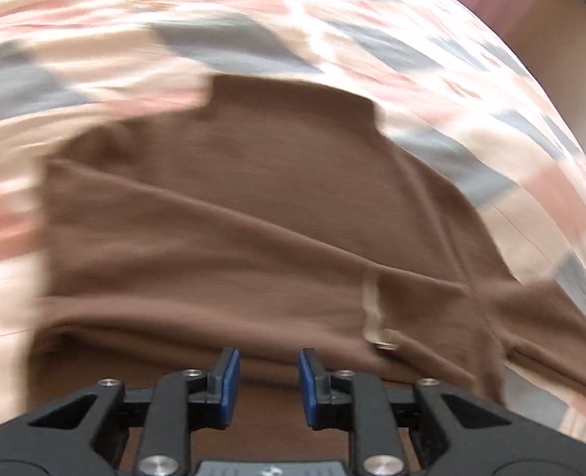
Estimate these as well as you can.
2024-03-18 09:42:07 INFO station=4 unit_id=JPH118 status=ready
Prompt: between pixel (481,112) and pixel (307,156) which is further from camera
Response: pixel (481,112)

Prompt: Let me know the depth of the brown high-neck sweater at (258,224). I need it in cm. Leave out the unit.
Response: 27.1

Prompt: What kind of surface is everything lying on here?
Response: It is lying on a cloth with a pattern of pale, grey and peach patches.

Prompt: Less than 10 centimeters from the camera: is that where pixel (486,441) is? Answer yes or no.
Response: Yes

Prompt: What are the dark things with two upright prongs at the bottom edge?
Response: They look like the black fingers of the gripper that the camera is mounted on.

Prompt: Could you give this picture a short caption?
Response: Brown garment in front of a black gripper

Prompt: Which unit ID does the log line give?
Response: JPH118

